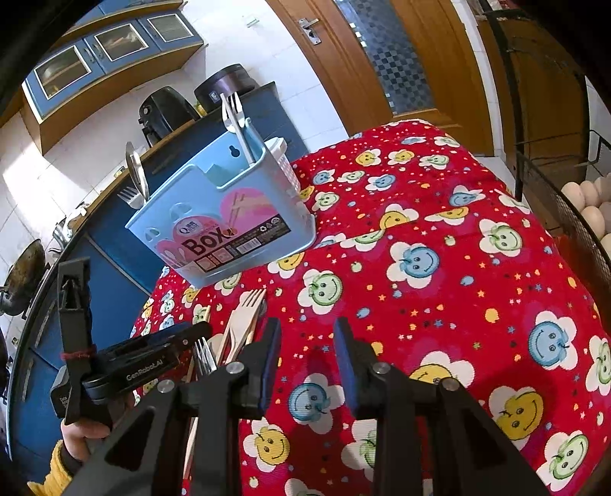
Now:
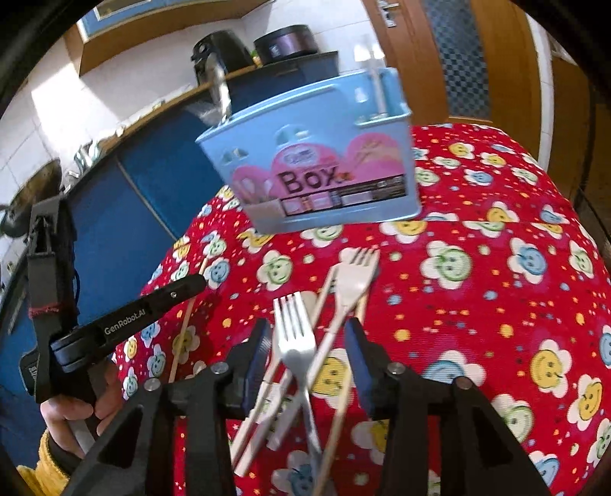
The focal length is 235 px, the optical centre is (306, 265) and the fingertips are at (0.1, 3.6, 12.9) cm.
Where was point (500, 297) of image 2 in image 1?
[372, 313]
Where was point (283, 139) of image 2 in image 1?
[175, 215]
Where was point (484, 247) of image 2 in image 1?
[356, 263]
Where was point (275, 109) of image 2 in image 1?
[163, 193]
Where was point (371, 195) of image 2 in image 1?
[259, 240]
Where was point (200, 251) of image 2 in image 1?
[158, 310]
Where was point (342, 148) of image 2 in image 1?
[217, 210]
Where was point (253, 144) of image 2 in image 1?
[159, 224]
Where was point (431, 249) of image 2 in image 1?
[306, 279]
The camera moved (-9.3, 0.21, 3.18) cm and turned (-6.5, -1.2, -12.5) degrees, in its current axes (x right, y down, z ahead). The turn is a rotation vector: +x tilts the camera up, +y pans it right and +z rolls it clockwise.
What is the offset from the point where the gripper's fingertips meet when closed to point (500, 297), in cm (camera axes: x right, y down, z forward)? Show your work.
Same point in image 1: (372, 313)
Lens distortion: too large to triangulate
Depth by eye ≈ 12.0 cm
Right of the camera ≈ 13.4 cm
Down from the camera ≈ 2.2 cm
From the fingertips = (right, down, depth) - fingertips = (13.4, 2.2, 12.0) - (0.1, 3.6, 12.9) = (13.3, -1.4, -0.9) cm
Between the fingers? no
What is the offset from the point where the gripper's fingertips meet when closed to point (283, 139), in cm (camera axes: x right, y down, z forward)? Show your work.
Same point in image 1: (175, 215)
Lens distortion: too large to triangulate
Depth by eye ≈ 16.9 cm
Right of the camera ≈ -1.8 cm
Down from the camera ≈ -10.1 cm
From the fingertips = (right, down, depth) - fingertips = (-1.8, -10.1, 16.9) - (0.1, 3.6, 12.9) = (-1.9, -13.7, 4.0) cm
Between the fingers? no
